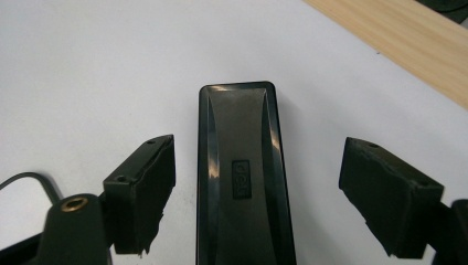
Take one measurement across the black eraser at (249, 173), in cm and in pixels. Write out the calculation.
True size ≈ 4.7 cm
Opposite edges: (199, 173), (285, 173)
Apparent size = 285 - 199 = 86 px
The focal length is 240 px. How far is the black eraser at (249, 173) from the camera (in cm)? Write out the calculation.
Distance from the camera = focal length × true size / apparent size = 240 × 4.7 / 86 = 13.1 cm
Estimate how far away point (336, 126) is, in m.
0.169
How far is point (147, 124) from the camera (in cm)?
18.1
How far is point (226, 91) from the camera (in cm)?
15.2
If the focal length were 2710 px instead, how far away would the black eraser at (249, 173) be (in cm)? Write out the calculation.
Distance from the camera = focal length × true size / apparent size = 2710 × 4.7 / 86 = 148.1 cm
